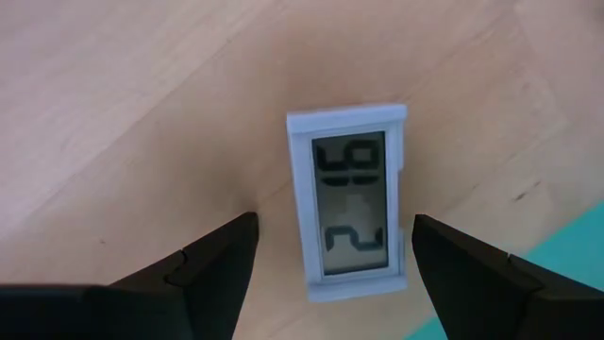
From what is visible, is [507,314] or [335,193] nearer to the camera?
[507,314]

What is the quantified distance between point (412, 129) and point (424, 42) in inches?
1.09

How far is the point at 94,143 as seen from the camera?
0.094m

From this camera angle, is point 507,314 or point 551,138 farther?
point 551,138

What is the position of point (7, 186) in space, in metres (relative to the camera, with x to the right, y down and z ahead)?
(-0.094, 0.004, 0.095)

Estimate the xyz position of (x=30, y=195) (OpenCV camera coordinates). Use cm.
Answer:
(-8.8, 0.7, 9.7)

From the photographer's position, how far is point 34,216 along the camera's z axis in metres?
0.099

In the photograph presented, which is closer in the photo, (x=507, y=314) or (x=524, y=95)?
(x=507, y=314)

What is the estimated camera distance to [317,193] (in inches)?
3.81

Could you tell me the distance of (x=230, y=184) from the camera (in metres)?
0.103

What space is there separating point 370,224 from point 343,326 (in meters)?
0.051

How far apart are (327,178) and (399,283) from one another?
4.6 cm

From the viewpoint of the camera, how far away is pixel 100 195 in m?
0.099

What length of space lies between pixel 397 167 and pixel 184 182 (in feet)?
0.227

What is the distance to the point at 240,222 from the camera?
0.315ft

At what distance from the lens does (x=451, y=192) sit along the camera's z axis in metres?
0.111

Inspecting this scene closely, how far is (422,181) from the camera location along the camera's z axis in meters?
0.109
